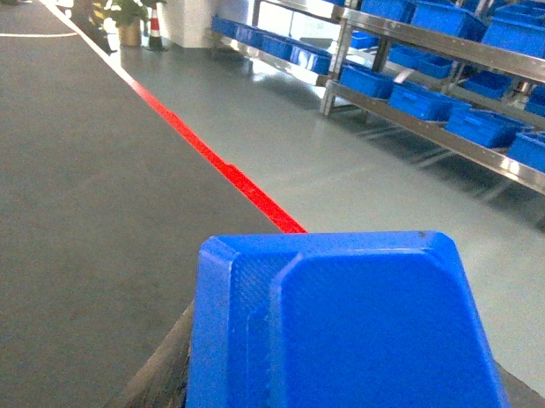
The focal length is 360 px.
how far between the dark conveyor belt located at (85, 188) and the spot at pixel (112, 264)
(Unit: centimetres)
~18.0 centimetres

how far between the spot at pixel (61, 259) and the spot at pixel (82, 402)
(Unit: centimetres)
~18.2 centimetres

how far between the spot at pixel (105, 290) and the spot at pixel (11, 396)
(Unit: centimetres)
~12.2 centimetres

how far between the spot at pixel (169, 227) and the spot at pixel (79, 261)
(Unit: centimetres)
~12.1 centimetres

